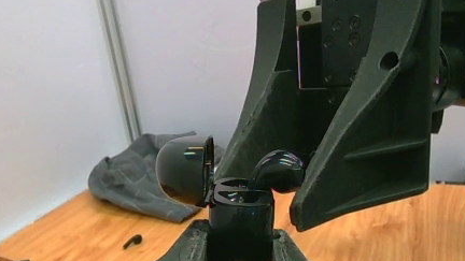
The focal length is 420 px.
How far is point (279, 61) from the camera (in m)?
0.220
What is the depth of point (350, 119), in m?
0.171
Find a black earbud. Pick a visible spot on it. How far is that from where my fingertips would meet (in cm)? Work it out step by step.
Where the fingertips would meet: pixel (240, 234), depth ≈ 14.9 cm
Black earbud: pixel (280, 172), depth ≈ 14.1 cm
Forward = object depth − fingertip depth = 14.1 − 14.9 = -0.8 cm
Right of the fingertips ≈ 1.3 cm
Down from the fingertips ≈ -2.2 cm
Straight-line distance = √(forward² + right² + down²) = √((-0.8)² + 1.3² + (-2.2)²) = 2.7 cm
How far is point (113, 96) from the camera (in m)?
0.973
